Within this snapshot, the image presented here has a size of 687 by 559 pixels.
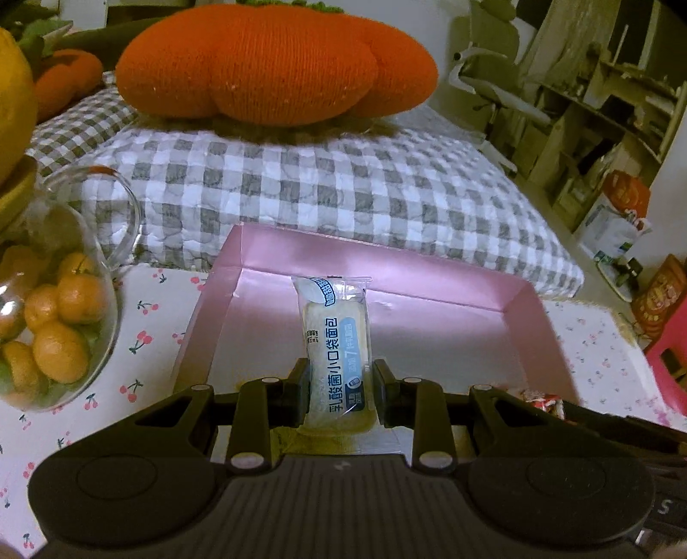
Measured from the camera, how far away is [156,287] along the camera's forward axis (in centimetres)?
21.3

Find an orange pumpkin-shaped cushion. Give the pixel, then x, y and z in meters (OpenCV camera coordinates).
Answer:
(275, 64), at (-0.047, -0.163, 0.184)

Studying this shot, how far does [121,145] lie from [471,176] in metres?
0.356

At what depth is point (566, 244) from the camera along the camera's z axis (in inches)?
51.09

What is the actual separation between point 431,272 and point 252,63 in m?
0.214

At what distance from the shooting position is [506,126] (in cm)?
183.5

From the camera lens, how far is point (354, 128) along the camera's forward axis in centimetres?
31.2

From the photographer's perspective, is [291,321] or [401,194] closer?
[291,321]

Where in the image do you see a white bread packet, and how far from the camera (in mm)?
(332, 344), 145 mm

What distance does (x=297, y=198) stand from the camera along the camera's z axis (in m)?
0.240

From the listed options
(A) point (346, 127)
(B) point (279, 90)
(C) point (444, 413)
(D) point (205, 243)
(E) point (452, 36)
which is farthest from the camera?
(E) point (452, 36)

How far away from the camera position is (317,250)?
236 mm

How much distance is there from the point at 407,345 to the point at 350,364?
0.101 metres

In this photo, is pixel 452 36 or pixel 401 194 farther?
pixel 452 36

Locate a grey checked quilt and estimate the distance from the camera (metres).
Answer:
[326, 193], 0.246 metres

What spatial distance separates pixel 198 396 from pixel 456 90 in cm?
219.7

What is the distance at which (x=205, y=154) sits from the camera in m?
0.223

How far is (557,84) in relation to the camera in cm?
147.0

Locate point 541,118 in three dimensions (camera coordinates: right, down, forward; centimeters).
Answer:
(110.8, -95.9, 130.9)

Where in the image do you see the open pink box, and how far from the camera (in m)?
[434,275], 0.254 m

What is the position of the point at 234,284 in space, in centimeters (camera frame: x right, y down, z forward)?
(-7.8, -0.6, 22.8)
